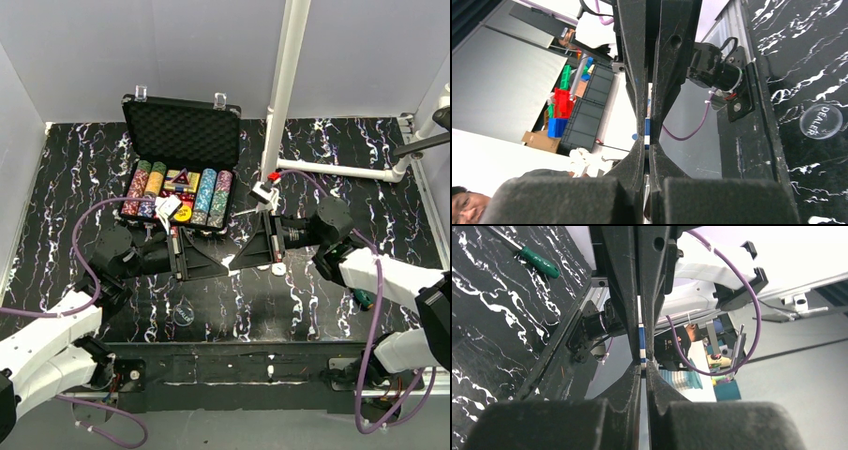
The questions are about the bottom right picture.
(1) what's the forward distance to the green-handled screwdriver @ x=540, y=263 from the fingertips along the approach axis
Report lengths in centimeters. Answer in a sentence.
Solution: Along the gripper's pointing direction, the green-handled screwdriver @ x=540, y=263 lies ahead of the fingertips by 30.4 centimeters.
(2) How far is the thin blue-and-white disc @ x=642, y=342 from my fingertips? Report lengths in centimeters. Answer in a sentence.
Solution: Distance from the claw tips to the thin blue-and-white disc @ x=642, y=342 is estimated at 2.3 centimeters.
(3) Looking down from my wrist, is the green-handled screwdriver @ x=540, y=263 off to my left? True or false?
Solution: true
